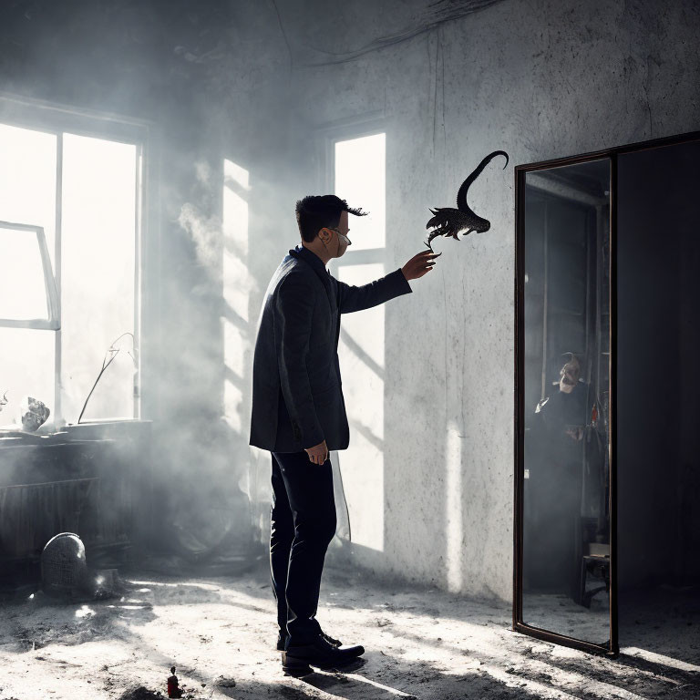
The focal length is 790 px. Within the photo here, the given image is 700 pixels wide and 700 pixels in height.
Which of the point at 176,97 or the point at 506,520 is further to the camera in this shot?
the point at 176,97

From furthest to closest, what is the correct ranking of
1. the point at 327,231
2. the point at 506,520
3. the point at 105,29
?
the point at 105,29, the point at 506,520, the point at 327,231

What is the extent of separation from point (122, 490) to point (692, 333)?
3.18 m

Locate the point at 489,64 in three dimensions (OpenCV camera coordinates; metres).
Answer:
(0.69, -1.41, 3.89)

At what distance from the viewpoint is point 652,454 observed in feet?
10.7

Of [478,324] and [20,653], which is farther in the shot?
[478,324]

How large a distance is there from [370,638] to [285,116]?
3077 mm

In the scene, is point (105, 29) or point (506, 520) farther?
point (105, 29)

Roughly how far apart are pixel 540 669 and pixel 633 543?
0.65 m

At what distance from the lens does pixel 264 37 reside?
15.8 feet

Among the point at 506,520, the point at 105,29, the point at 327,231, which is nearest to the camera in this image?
the point at 327,231

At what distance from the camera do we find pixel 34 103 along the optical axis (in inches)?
173

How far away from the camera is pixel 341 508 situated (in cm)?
449

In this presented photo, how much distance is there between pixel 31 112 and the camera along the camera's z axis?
4.42m

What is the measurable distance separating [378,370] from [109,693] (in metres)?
2.22

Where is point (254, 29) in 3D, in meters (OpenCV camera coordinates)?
(-0.58, -1.96, 4.83)

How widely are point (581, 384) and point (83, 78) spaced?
329 cm

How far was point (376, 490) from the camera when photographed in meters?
4.37

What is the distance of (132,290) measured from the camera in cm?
482

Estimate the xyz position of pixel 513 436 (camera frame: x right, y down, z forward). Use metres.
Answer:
(0.78, 0.41, 3.77)

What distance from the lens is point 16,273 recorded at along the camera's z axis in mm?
4375

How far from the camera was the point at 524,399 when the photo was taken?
343cm

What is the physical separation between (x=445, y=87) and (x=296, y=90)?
1102 millimetres
